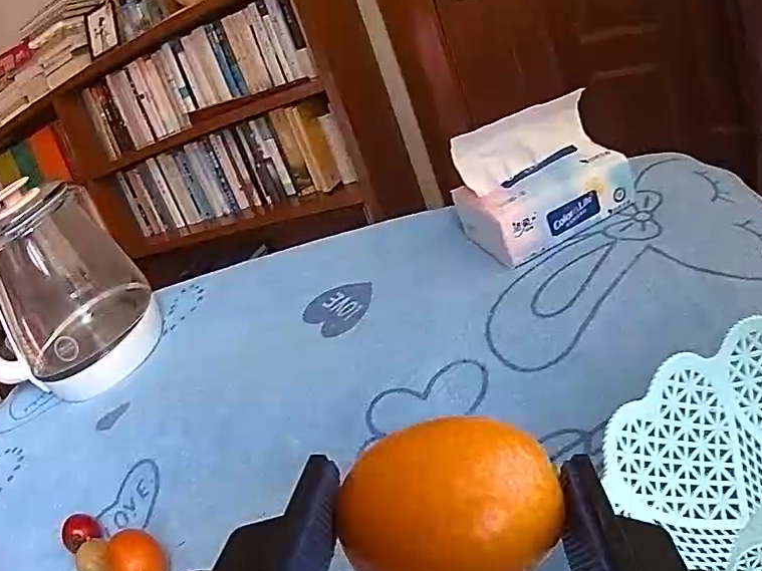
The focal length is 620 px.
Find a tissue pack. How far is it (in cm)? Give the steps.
Location: (537, 178)
Opposite edges: (506, 117), (567, 238)
Size in the image = √((567 - 506)² + (238 - 117)²) = 136 px
Real size ≈ 10.8 cm
Distance from the camera = focal length × real size / size in the image = 620 × 10.8 / 136 = 49.2 cm
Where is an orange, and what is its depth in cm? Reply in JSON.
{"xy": [448, 509], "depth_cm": 10.3}
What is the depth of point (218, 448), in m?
0.395
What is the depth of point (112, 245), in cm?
53.6
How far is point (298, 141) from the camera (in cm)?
134.1
